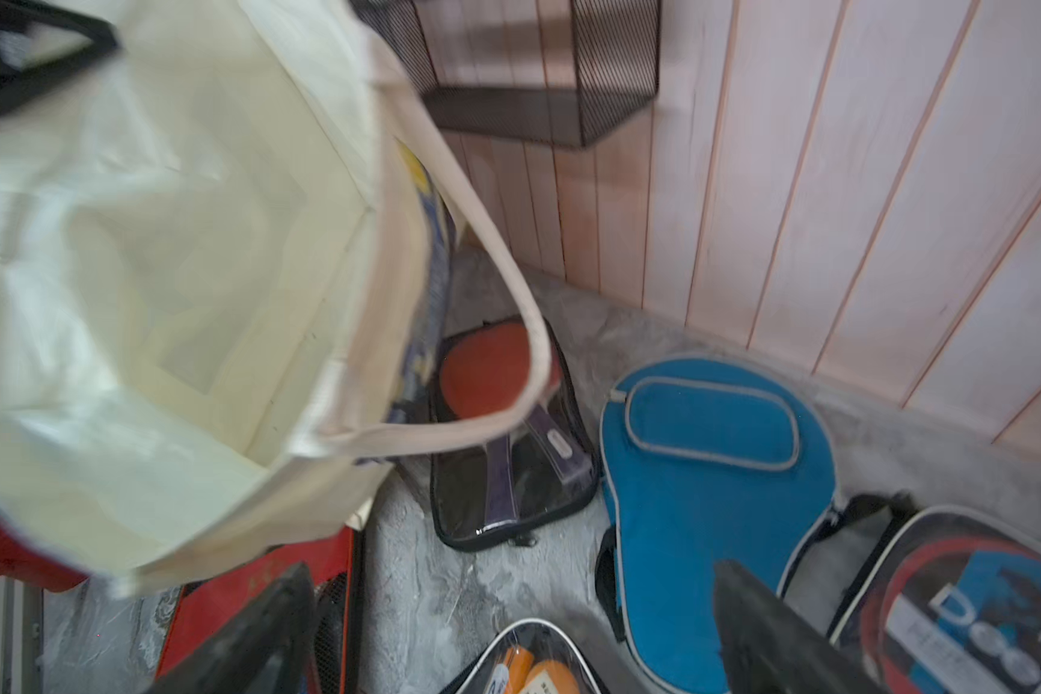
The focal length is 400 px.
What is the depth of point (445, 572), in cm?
38.6
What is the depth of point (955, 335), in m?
0.346
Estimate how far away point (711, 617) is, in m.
0.299
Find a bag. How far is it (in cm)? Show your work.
Position in the image: (714, 444)
Edges: (617, 639), (761, 373)
Span in pixels = sqrt((761 - 617)**2 + (639 - 373)**2) = 302 px
True span ~ 27.6 cm
Distance = focal length * true span / span in pixels = 400 * 27.6 / 302 = 36.6 cm
